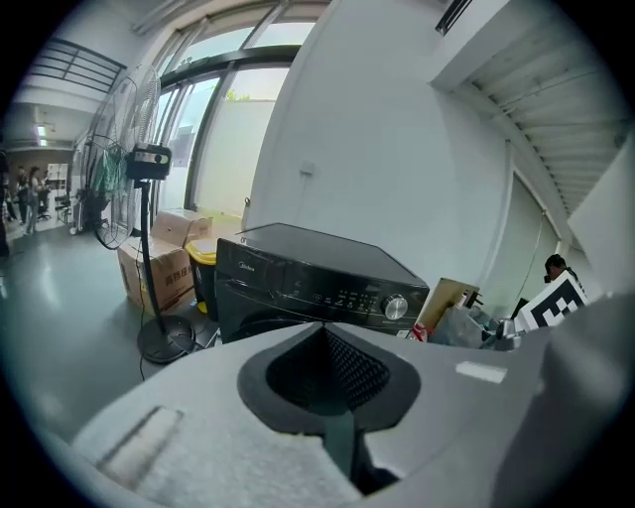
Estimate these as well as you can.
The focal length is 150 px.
what depth is the surface at column 346, row 197 at
(a) 666 mm (b) 1465 mm (c) 449 mm (d) 988 mm
(d)
How far is the surface at column 346, row 197 located from the surface at column 336, row 174?
(a) 84 mm (b) 803 mm (c) 178 mm (d) 378 mm
(c)
Please determine whether the surface at column 201, row 217 is closer to the camera than the surface at column 336, row 174.
(a) Yes (b) No
(b)
At what distance from the camera does the surface at column 292, row 206 appear?
(a) 282 mm (b) 1943 mm (c) 537 mm (d) 1021 mm
(d)
So how far away from us is the surface at column 280, row 194 in this picture?
(a) 2603 mm (b) 1614 mm (c) 4199 mm (d) 1000 mm
(d)
What is the true 3D distance from the surface at column 322, row 142 to the surface at column 214, row 336?
(a) 1539 mm (b) 3050 mm
(a)
distance from camera to the surface at column 214, row 336?
(a) 831 mm (b) 430 mm
(a)
Please tell me the depth of the surface at column 322, row 142 as seen from the camera.
(a) 899 mm (b) 1862 mm
(a)
